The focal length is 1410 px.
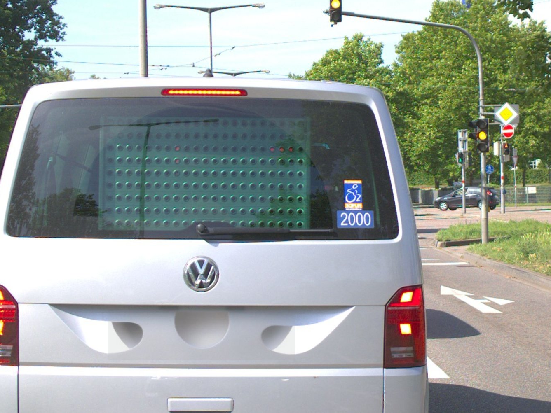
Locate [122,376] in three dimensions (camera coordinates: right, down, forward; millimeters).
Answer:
(-583, 646, 5390)

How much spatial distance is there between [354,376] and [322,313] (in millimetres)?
267

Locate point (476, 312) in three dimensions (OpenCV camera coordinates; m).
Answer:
(2.45, 1.29, 17.23)

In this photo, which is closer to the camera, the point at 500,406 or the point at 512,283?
the point at 500,406

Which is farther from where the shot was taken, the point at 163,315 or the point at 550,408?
the point at 550,408

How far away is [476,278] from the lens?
2408cm

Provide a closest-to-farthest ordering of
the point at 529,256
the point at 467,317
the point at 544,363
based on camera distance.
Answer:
1. the point at 544,363
2. the point at 467,317
3. the point at 529,256

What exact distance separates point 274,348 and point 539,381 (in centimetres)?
612

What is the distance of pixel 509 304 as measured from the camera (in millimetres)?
18678

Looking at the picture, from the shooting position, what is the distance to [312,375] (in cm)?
539

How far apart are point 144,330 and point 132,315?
112 millimetres

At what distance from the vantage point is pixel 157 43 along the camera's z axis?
31600 mm

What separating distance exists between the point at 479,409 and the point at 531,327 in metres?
5.88

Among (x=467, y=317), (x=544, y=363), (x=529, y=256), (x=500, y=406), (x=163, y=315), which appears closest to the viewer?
(x=163, y=315)

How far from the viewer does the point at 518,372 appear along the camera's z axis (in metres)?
11.8

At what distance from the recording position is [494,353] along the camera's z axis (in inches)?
517

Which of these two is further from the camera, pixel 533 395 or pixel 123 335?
pixel 533 395

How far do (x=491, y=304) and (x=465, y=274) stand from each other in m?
6.53

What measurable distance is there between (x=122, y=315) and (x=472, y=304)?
13.7 m

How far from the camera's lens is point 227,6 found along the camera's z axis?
67.6 metres

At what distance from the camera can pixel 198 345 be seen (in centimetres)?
541

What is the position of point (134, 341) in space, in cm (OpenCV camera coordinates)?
(-54, 51, 539)

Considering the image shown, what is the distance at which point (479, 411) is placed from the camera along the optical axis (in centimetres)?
959
